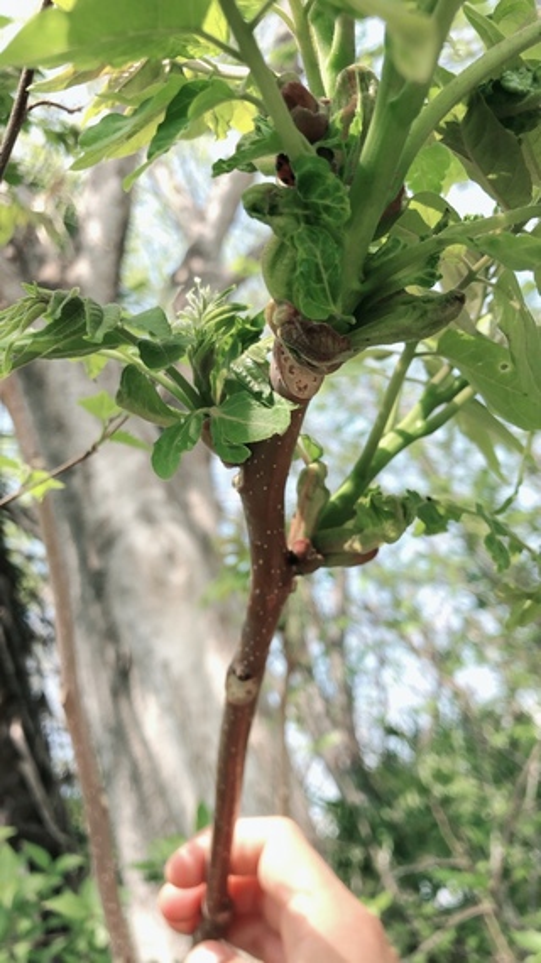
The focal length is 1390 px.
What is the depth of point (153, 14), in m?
0.314
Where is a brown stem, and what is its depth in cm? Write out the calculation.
Pixel: (251, 647)
Edge pixels: (210, 936), (301, 404)
Apparent span = sqrt((301 - 210)^2 + (936 - 404)^2) = 540 px
Physical span: about 17.8 cm
Depth = focal length * physical span / apparent span = 1390 * 17.8 / 540 = 45.8 cm
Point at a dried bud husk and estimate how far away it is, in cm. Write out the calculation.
Pixel: (291, 375)
Edge pixels: (273, 345), (310, 399)
Apparent span = sqrt((310 - 273)^2 + (399 - 345)^2) = 65 px
Physical span: about 1.8 cm
Depth = focal length * physical span / apparent span = 1390 * 1.8 / 65 = 38.5 cm
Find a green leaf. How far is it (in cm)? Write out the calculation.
Pixel: (491, 154)
Edge pixels: (465, 114), (523, 203)
Apparent span = sqrt((523 - 465)^2 + (203 - 114)^2) = 106 px
Physical span: about 2.9 cm
Depth = focal length * physical span / apparent span = 1390 * 2.9 / 106 = 38.0 cm
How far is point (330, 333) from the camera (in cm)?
36.3
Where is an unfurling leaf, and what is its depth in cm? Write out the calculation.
Pixel: (176, 443)
Edge pixels: (156, 473), (200, 411)
Apparent span = sqrt((200 - 156)^2 + (473 - 411)^2) = 76 px
Physical span: about 2.1 cm
Depth = focal length * physical span / apparent span = 1390 * 2.1 / 76 = 38.4 cm
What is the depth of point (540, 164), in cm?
39.2
